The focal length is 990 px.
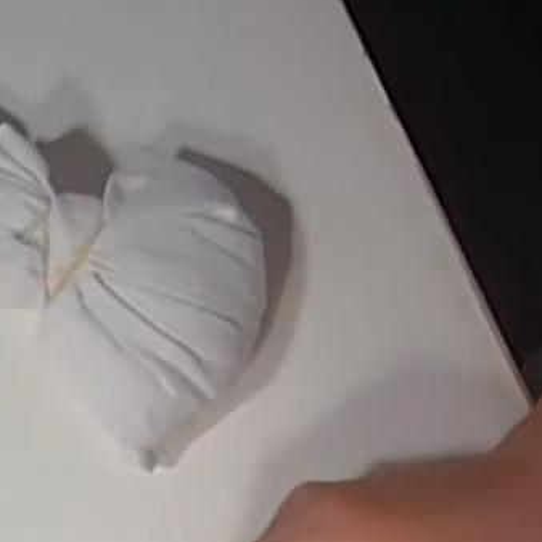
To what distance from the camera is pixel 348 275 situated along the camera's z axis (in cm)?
34.1

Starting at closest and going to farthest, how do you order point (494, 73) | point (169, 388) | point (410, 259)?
1. point (169, 388)
2. point (410, 259)
3. point (494, 73)

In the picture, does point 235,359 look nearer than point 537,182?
Yes

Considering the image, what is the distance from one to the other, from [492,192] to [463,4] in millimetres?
226

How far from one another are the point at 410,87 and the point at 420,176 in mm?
815

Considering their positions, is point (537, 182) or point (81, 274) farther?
point (537, 182)

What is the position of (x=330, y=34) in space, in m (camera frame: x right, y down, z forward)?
(0.022, -0.089, 0.384)

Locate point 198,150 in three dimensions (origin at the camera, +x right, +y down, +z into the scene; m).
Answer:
(-0.026, -0.044, 0.360)

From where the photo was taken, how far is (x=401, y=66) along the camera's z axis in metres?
1.143

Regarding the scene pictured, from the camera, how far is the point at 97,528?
30.9cm

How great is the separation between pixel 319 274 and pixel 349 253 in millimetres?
13

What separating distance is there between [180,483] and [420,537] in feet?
0.311

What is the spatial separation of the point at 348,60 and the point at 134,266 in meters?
0.135

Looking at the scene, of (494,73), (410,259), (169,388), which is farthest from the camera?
(494,73)

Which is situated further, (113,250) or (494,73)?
(494,73)

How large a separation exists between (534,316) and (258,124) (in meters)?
0.968

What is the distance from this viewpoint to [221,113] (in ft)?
1.205

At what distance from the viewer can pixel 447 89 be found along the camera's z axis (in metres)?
1.153

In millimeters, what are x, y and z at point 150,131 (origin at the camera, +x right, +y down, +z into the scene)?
(-44, -51, 362)

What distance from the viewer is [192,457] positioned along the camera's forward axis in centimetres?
31.8

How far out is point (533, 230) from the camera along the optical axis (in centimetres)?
123.3

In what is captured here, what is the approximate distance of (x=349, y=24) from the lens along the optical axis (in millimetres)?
381

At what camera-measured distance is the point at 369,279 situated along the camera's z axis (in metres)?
0.341
